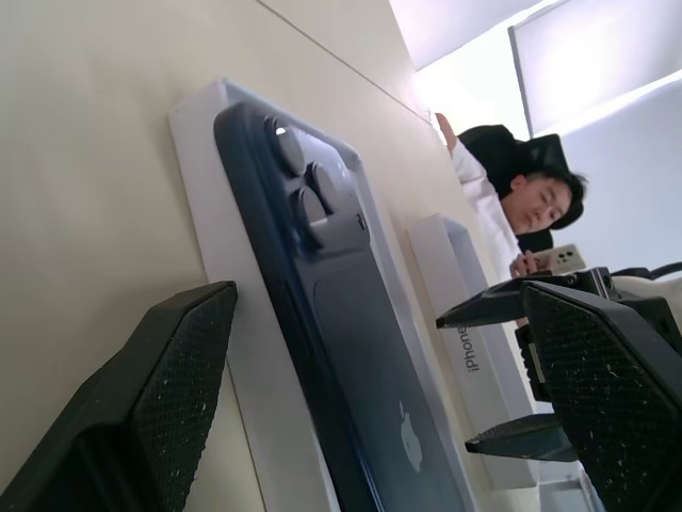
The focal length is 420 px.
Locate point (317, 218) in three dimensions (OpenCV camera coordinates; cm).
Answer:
(-0.7, -1.1, 12.3)

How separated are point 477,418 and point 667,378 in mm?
259

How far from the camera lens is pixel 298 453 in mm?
98

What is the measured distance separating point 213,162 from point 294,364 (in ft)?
0.188

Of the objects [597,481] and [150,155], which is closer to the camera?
[597,481]

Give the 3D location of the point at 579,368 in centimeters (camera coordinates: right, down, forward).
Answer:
(4.4, 2.1, 7.7)

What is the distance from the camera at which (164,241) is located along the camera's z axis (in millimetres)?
106

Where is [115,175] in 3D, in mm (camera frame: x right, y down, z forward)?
(-54, -20, 99)

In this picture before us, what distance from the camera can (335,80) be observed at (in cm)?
29.5

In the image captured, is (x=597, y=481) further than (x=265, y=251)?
No

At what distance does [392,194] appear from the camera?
0.330 meters

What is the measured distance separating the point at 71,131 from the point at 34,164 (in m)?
0.014

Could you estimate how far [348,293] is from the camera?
0.125 metres

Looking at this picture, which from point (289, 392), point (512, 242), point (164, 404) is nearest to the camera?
point (164, 404)

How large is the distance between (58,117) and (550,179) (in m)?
1.094

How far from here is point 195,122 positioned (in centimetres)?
11.7

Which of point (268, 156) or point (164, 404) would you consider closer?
point (164, 404)

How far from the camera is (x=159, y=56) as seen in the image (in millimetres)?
131

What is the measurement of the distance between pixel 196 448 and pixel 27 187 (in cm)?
6.0

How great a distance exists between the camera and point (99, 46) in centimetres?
11.0

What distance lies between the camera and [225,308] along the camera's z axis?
0.091m

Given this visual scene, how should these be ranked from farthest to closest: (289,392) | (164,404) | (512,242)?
(512,242)
(289,392)
(164,404)

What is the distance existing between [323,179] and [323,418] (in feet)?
0.240
